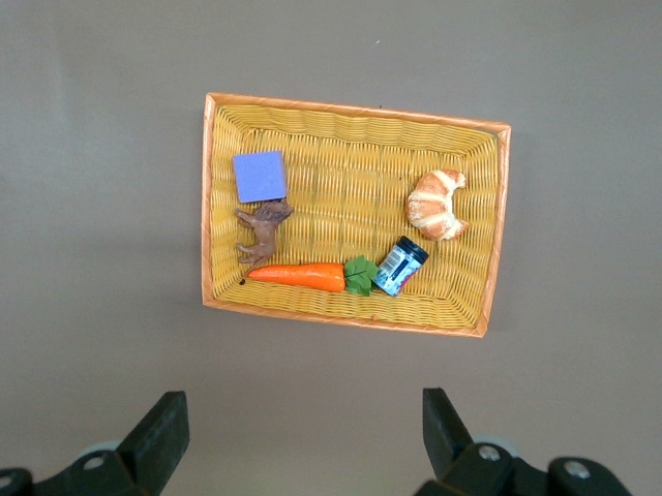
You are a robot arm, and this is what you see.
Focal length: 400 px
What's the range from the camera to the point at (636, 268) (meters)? I'd say 0.585 m.
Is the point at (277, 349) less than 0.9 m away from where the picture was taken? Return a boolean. true
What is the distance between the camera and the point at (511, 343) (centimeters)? 60.5 cm from the camera.
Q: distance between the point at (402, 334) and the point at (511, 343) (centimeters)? About 16.6 cm.
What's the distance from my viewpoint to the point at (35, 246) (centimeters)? Maybe 59.7 cm.
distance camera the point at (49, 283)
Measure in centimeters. About 60.4 cm from the camera.
